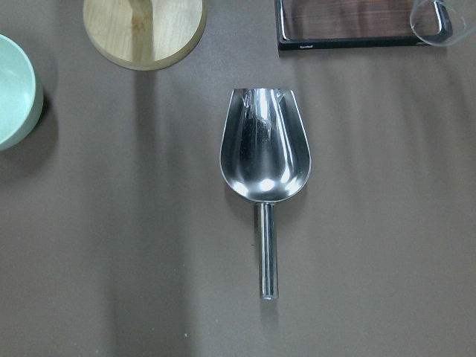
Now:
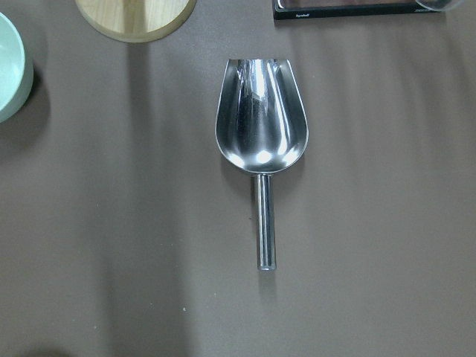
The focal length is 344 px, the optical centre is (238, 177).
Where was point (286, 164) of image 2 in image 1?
[289, 193]
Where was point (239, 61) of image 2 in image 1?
[244, 89]
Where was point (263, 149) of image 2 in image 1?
[267, 176]
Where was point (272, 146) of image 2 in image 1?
[275, 173]
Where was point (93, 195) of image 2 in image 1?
[98, 219]
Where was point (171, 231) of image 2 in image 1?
[174, 256]
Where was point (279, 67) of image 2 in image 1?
[282, 95]
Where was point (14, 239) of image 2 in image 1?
[18, 262]
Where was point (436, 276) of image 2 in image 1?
[437, 305]
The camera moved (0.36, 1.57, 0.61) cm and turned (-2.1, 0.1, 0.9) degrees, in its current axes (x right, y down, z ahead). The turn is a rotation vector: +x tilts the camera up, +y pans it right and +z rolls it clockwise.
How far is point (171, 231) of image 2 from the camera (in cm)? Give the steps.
Match in image 1: (174, 256)
Lens distortion: small
Without the rotation = (174, 256) rotated by (2.1, -0.1, -0.9) degrees = (175, 244)
Parallax in y = 244 - 231 = 13 px
Pixels from centre = 244 - 177 = 67 px
Depth = (focal length * move down - pixels from centre * move ahead) / parallax = (344 * 1.57 - 67 * 0.61) / 13 = (540.08 - 40.87) / 13 = 499.21 / 13 = 38.4 cm
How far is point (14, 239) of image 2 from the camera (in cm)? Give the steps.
Match in image 1: (18, 262)
Lens distortion: small
Without the rotation = (18, 262) rotated by (2.1, -0.1, -0.9) degrees = (20, 252)
Parallax in y = 252 - 239 = 13 px
Pixels from centre = 252 - 177 = 75 px
Depth = (focal length * move down - pixels from centre * move ahead) / parallax = (344 * 1.57 - 75 * 0.61) / 13 = (540.08 - 45.75) / 13 = 494.33 / 13 = 38.0 cm
